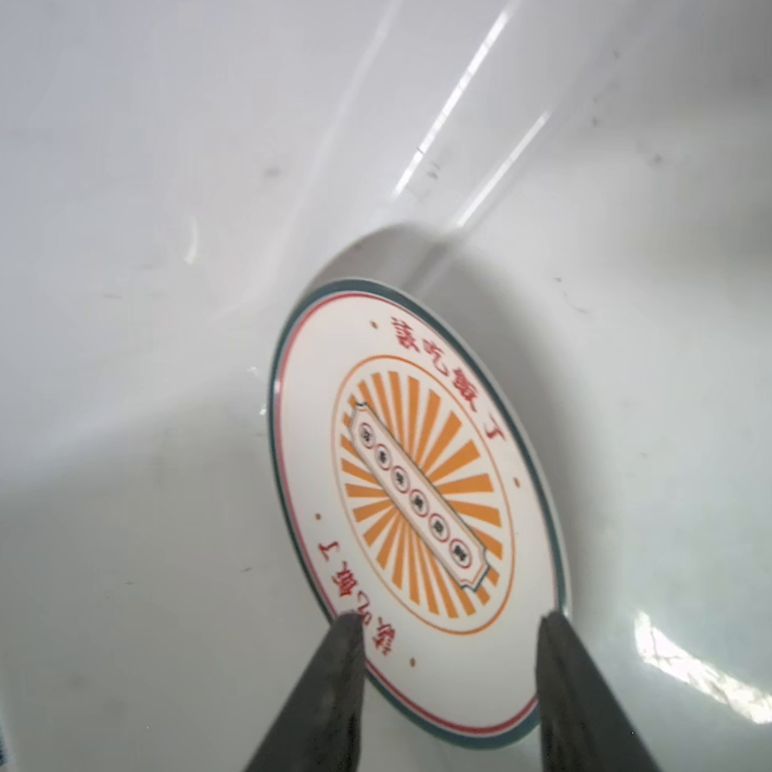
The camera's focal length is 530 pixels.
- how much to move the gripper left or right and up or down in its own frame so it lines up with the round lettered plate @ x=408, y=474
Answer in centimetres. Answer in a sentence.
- The sideways and vertical offset from the gripper's axis to the round lettered plate @ x=408, y=474 is 1.5 cm left and 5.4 cm down.
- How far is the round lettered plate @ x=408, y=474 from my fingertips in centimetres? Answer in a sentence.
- The round lettered plate is located 11.9 cm from the end effector's fingertips.
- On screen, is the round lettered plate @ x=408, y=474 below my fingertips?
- No.
